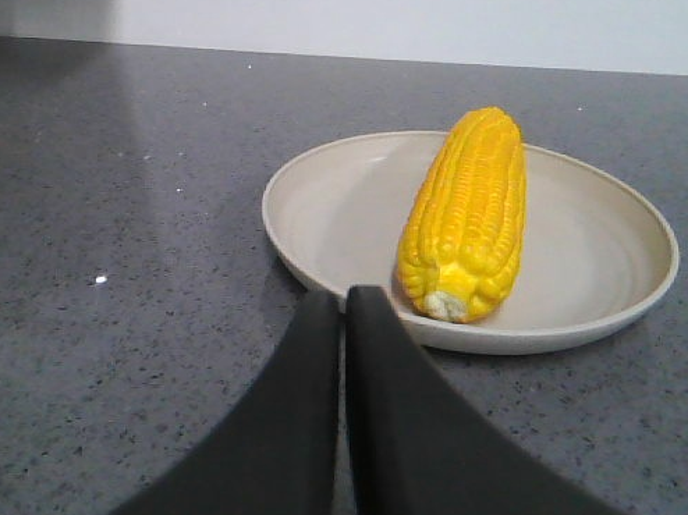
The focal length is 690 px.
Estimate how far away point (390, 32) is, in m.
0.679
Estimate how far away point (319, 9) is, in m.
0.671
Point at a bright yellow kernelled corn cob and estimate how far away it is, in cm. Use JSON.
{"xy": [460, 240], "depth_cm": 29.9}
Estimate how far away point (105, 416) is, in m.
0.248
